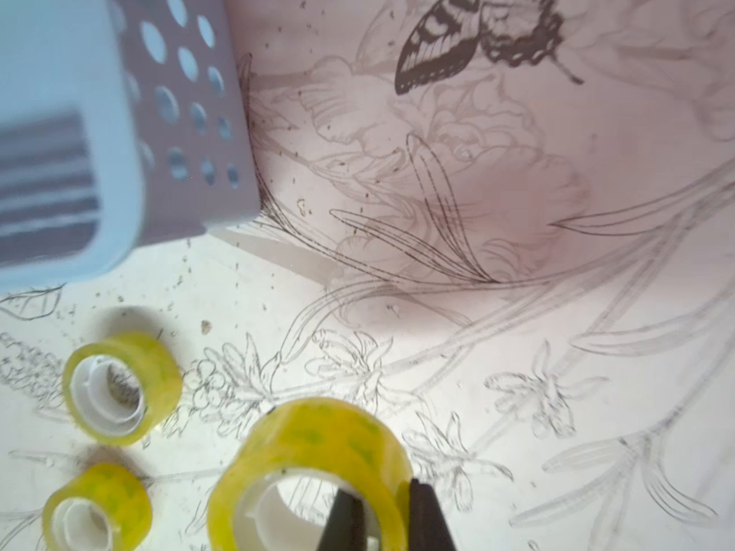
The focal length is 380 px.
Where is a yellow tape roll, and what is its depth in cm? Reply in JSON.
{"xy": [121, 413], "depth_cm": 18.0}
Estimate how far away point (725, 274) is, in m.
0.142
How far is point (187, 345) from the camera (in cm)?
17.9
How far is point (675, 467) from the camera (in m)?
0.157
